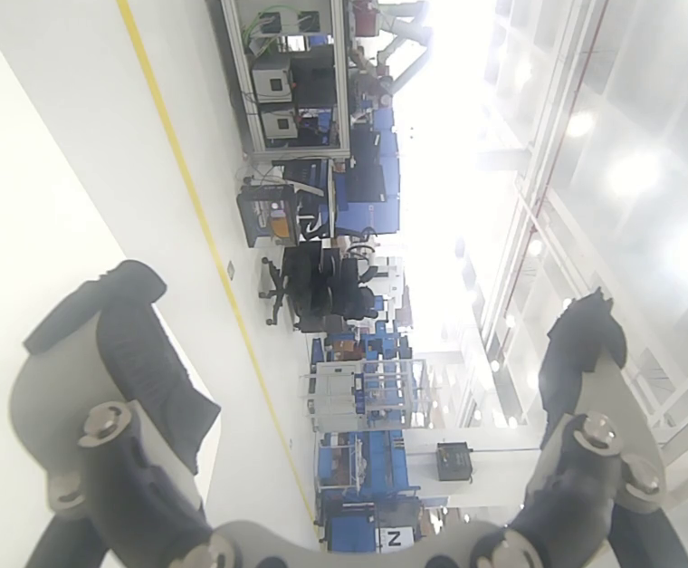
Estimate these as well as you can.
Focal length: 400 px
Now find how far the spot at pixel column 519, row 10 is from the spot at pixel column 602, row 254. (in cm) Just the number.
410.0
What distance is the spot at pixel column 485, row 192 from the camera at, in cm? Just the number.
719.9
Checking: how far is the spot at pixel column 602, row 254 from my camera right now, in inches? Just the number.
219.1
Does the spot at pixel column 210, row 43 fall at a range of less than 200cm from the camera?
no
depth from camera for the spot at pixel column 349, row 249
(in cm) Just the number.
487.4
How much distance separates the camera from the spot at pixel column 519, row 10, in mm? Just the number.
6336
